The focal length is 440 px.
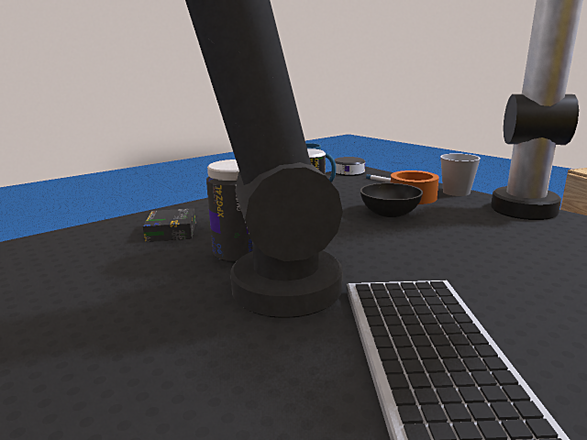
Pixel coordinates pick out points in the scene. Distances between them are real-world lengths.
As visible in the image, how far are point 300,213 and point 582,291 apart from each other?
1.251 ft

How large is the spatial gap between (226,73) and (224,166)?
0.20 meters

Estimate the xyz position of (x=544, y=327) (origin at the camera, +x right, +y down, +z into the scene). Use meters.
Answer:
(0.277, 0.119, 0.484)

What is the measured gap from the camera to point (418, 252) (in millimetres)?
680

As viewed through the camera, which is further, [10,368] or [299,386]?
[10,368]

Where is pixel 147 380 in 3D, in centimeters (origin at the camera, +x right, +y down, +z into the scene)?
(-13.8, 15.2, 41.6)

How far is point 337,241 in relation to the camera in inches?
28.67

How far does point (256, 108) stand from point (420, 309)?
284 millimetres

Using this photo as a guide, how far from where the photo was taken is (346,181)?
1.10 meters

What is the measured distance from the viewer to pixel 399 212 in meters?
0.81

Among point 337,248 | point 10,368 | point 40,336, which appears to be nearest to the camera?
point 10,368

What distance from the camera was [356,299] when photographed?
523 mm

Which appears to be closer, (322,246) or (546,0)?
(322,246)

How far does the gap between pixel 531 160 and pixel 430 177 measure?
204mm

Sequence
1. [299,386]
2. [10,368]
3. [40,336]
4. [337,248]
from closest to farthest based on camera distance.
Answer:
[299,386]
[10,368]
[40,336]
[337,248]

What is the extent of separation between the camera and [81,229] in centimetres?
80.6

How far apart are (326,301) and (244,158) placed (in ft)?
0.63

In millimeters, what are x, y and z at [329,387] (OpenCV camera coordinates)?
(33, 153, 403)

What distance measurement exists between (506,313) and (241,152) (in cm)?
35.7

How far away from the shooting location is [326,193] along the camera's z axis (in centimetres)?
48.1

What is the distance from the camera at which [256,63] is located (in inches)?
17.26

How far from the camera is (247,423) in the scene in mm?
364
